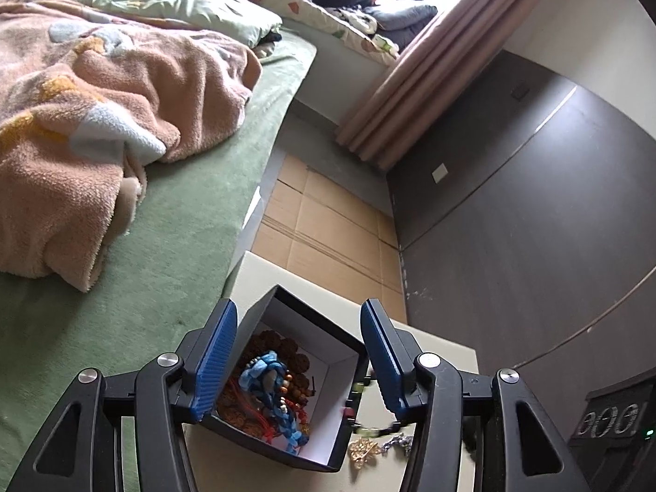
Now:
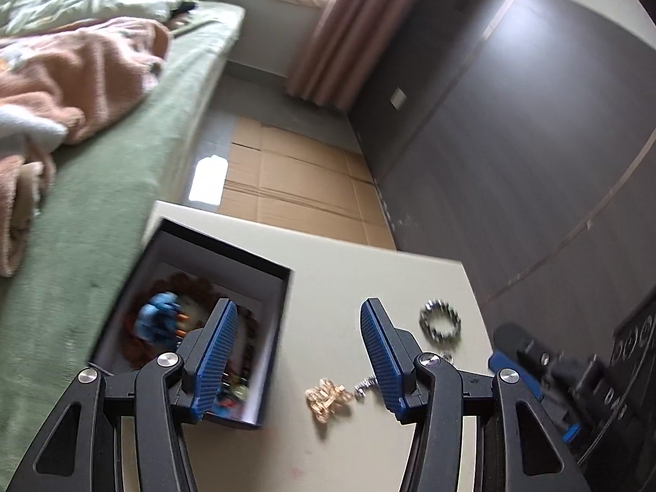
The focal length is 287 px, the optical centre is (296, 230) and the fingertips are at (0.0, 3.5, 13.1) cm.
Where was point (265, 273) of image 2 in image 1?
[342, 344]
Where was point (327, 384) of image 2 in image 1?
[365, 440]
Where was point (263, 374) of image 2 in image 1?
[335, 432]
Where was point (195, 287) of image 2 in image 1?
[283, 345]
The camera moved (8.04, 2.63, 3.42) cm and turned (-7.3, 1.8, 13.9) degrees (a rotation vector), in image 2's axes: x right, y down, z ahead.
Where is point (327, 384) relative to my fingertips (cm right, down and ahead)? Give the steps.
In image 1: (365, 440)
Lens distortion: too large to triangulate
Estimated depth ~ 21.9 cm
Right of the camera ~ 2.6 cm
Down from the camera ~ 13.2 cm
From the fingertips = (right, down, depth) - fingertips = (2.6, 13.2, 21.9) - (0.0, 3.5, 13.1) = (2.6, 9.7, 8.8) cm
Between the fingers? no
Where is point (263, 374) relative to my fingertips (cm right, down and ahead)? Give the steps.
In image 1: (335, 432)
Lens distortion: too large to triangulate
Estimated depth ~ 16.3 cm
Right of the camera ~ -2.1 cm
Down from the camera ~ 9.1 cm
From the fingertips = (right, down, depth) - fingertips = (-2.1, 9.1, 16.3) - (0.0, 3.5, 13.1) = (-2.1, 5.6, 3.2) cm
Between the fingers? no
